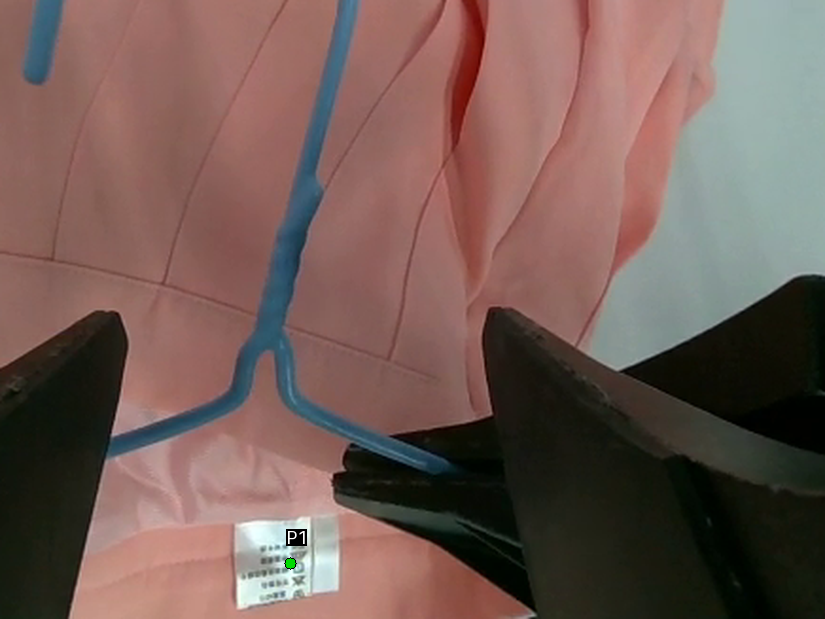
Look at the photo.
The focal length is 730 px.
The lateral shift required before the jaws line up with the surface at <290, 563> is 0.4 cm to the left.
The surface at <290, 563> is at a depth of 25.1 cm.
